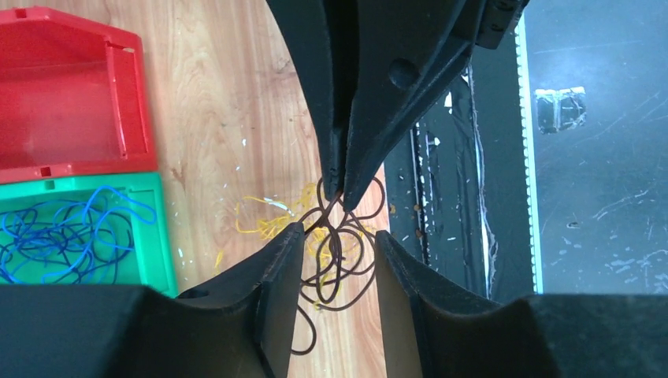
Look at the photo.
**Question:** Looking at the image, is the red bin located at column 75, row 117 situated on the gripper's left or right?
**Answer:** left

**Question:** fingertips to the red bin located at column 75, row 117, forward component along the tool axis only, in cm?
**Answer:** 17.0 cm

